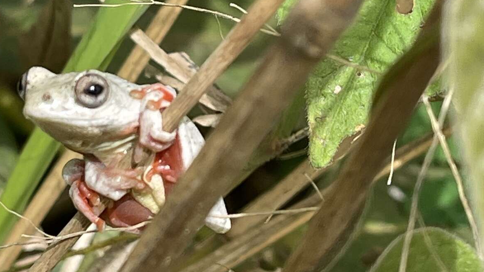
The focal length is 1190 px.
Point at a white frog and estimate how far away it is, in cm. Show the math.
Pixel: (114, 143)
Endpoints: (31, 68), (224, 232)
Span in pixels = √((224 − 31)² + (232 − 68)²) = 253 px
Actual span ≈ 2.8 cm
Depth = focal length × actual span ÷ span in pixels = 1190 × 2.8 ÷ 253 = 13.2 cm
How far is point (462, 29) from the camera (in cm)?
9.8
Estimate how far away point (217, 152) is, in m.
0.108
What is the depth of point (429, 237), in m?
0.132
